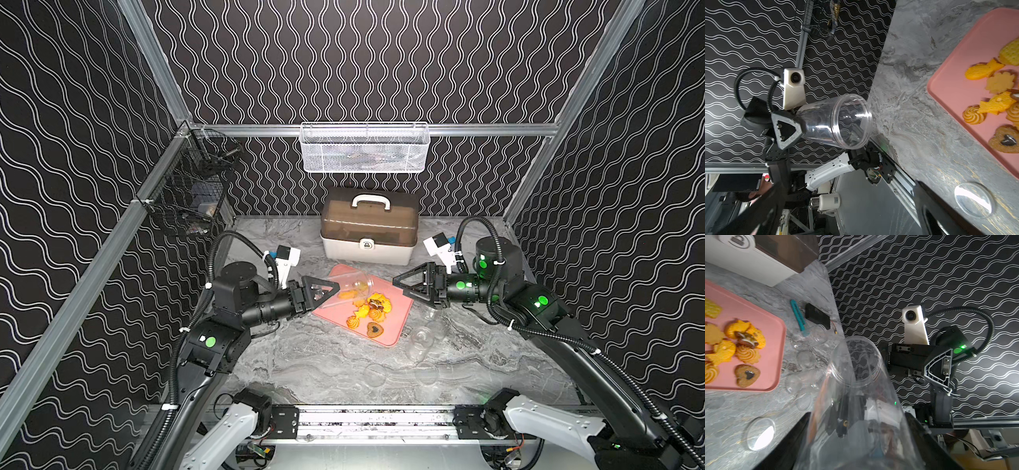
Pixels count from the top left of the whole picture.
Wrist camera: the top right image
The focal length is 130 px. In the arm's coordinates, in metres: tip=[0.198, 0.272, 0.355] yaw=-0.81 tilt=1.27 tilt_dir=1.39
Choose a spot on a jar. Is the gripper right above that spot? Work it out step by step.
Jar: at (834, 122)
Spot straight below the gripper: (1017, 184)
Offset right in the image: about -0.040 m
Offset up in the image: about 0.063 m
Image right, in the arm's axes = (cos(yaw), sin(yaw)) = (cos(-0.81), sin(-0.81)) = (0.689, -0.724)
Image up, in the arm's axes = (-sin(yaw), cos(yaw)) = (0.724, 0.689)
Move = offset right * image right + offset up * image up = -0.040 * (0.689, -0.724) + 0.063 * (0.724, 0.689) = (0.018, 0.072) m
Goal = tip + move = (0.198, 0.272) + (0.018, 0.072) = (0.216, 0.344) m
Length of the move = sqrt(0.018^2 + 0.072^2) = 0.074 m
Lined up (within 0.02 m)? 0.074 >= 0.02, so no
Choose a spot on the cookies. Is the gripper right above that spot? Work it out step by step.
Cookies: at (1001, 97)
Spot straight below the gripper: (1017, 184)
Offset right in the image: about 0.035 m (as if seen from straight overhead; perspective puts the point's pixel left of the landing spot)
Offset up in the image: about 0.147 m
Image right, in the arm's axes = (cos(yaw), sin(yaw)) = (cos(-0.81), sin(-0.81)) = (0.689, -0.724)
Image up, in the arm's axes = (-sin(yaw), cos(yaw)) = (0.724, 0.689)
Move = offset right * image right + offset up * image up = 0.035 * (0.689, -0.724) + 0.147 * (0.724, 0.689) = (0.131, 0.076) m
Goal = tip + move = (0.198, 0.272) + (0.131, 0.076) = (0.329, 0.348) m
Length of the move = sqrt(0.131^2 + 0.076^2) = 0.151 m
Lined up (within 0.02 m)? 0.151 >= 0.02, so no
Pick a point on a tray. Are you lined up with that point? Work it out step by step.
Tray: at (953, 81)
Spot straight below the gripper: (1017, 184)
Offset right in the image: about -0.034 m
Offset up in the image: about 0.235 m
Image right, in the arm's axes = (cos(yaw), sin(yaw)) = (cos(-0.81), sin(-0.81)) = (0.689, -0.724)
Image up, in the arm's axes = (-sin(yaw), cos(yaw)) = (0.724, 0.689)
Move = offset right * image right + offset up * image up = -0.034 * (0.689, -0.724) + 0.235 * (0.724, 0.689) = (0.147, 0.187) m
Goal = tip + move = (0.198, 0.272) + (0.147, 0.187) = (0.345, 0.459) m
Length of the move = sqrt(0.147^2 + 0.187^2) = 0.238 m
Lined up (within 0.02 m)? 0.238 >= 0.02, so no
